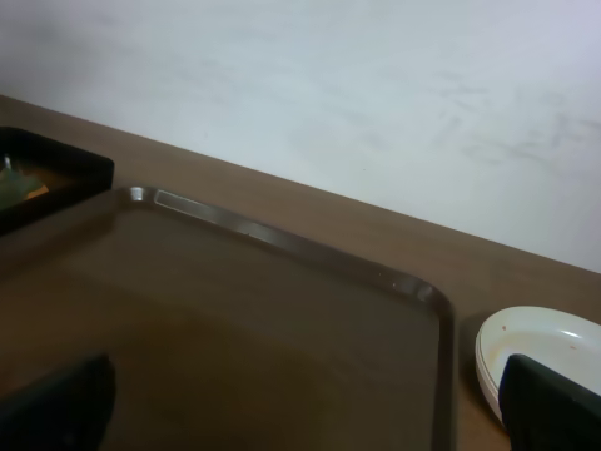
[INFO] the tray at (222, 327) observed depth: 0.348 meters.
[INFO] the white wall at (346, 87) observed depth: 0.582 meters.
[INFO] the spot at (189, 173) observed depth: 0.614 meters.
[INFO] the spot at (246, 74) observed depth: 0.617 meters.
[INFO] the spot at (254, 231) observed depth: 0.486 meters.
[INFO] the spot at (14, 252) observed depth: 0.379 meters.
